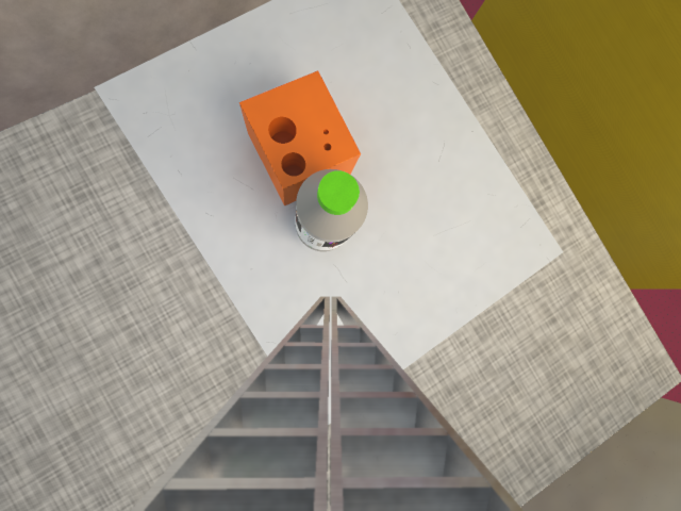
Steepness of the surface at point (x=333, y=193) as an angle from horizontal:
0 deg
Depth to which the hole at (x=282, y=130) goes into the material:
3.1 centimeters
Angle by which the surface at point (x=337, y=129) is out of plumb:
90 deg
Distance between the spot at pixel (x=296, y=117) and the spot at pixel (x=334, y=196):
11.6 centimeters
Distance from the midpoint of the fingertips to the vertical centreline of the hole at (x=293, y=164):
12.0 centimeters
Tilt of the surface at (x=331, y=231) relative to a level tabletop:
57 deg
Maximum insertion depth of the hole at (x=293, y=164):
3.4 centimeters
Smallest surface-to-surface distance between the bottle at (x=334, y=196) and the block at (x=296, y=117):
0.5 centimeters
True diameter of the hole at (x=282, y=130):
2.5 centimeters
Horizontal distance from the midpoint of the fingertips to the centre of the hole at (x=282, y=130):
15.2 centimeters
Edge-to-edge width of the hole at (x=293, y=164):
2.2 centimeters
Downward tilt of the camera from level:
81 deg
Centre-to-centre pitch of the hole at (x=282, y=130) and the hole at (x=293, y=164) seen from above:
3.3 centimeters
